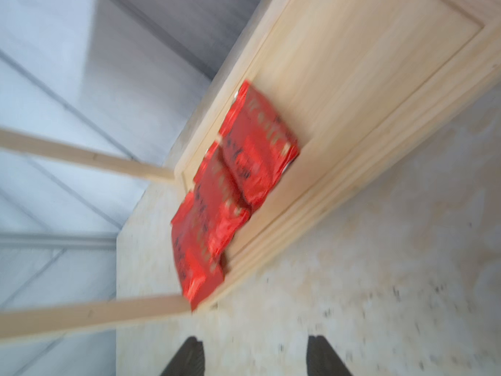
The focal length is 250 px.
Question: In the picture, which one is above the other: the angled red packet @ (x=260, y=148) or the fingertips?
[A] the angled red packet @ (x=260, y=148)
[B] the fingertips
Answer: A

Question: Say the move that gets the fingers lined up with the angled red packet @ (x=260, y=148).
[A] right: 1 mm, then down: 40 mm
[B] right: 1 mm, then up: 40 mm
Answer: B

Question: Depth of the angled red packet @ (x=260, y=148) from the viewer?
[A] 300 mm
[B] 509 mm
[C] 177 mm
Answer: C

